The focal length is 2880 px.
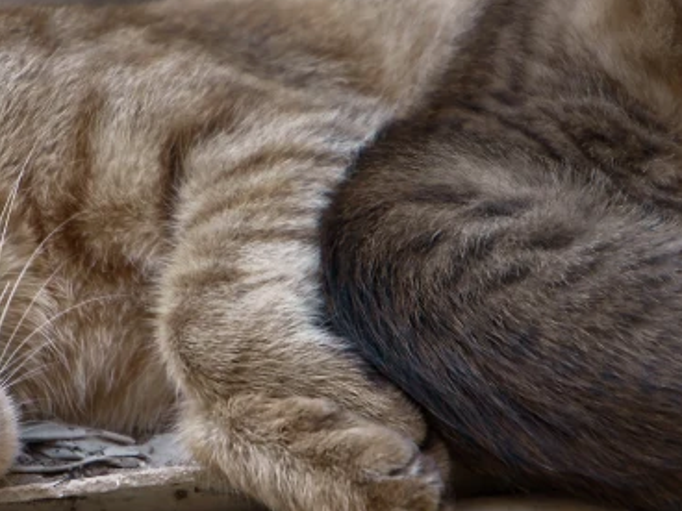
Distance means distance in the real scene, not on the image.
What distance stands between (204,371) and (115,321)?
71cm

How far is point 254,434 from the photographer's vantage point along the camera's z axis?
4.76m

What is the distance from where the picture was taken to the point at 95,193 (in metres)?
5.76

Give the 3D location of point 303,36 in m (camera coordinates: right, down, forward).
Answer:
(-0.09, -0.54, 7.13)

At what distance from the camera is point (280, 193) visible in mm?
5588

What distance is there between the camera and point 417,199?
5.25 metres

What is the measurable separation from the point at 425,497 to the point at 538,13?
2.09 metres

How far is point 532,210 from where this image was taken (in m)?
5.15

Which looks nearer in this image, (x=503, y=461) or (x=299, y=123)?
(x=503, y=461)

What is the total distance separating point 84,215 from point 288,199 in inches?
17.9

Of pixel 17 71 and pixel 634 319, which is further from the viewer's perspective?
pixel 17 71

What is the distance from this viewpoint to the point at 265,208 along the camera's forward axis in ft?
18.1

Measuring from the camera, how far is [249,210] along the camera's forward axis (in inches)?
217

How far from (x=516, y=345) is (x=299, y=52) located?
2.40 meters

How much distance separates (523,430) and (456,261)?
0.46 metres

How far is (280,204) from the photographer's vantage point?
554cm

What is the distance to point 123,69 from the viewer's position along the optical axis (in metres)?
6.11

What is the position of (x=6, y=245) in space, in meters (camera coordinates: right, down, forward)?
(-0.66, -0.02, 5.70)

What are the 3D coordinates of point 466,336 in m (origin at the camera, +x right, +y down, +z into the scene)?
(0.21, 0.13, 4.79)

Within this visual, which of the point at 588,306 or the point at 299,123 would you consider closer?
the point at 588,306

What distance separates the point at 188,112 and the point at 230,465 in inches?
53.7
